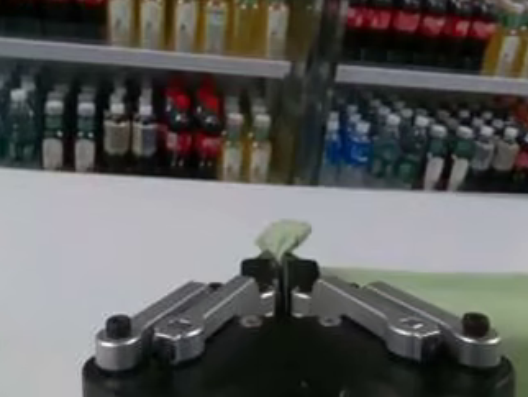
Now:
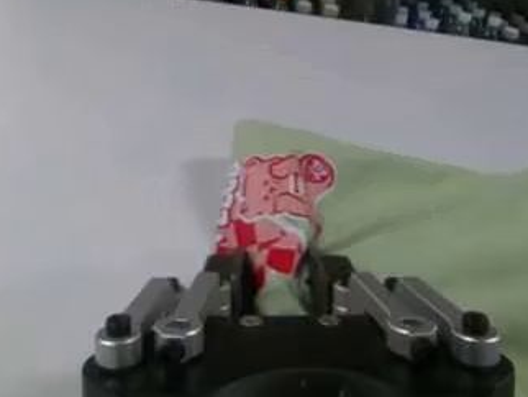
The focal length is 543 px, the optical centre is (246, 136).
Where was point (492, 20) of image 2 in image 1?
[420, 120]
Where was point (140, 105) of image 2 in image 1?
[37, 366]
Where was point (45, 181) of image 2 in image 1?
out of view
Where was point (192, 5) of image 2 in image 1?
[108, 184]
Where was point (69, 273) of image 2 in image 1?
out of view
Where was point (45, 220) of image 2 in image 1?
out of view
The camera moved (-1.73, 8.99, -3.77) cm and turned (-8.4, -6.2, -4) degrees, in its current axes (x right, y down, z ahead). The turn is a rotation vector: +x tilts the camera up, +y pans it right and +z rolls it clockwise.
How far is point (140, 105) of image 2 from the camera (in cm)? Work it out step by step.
Match in image 1: (37, 366)
Lens distortion: small
Corrected for the turn = (37, 366) rotated by (8.4, 6.2, 4) degrees = (98, 259)
Parallax in y = 259 - 105 = 154 px
Pixels from centre = 259 - 136 = 123 px
Depth = (focal length * move down - pixels from centre * move ahead) / parallax = (543 * 8.99 - 123 * (-3.77)) / 154 = (4881.57 - (-463.71)) / 154 = 5345.28 / 154 = 34.7 cm
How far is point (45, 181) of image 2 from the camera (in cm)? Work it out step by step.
Match in image 1: out of view, so can't triangulate
Depth ~ 26.8 cm
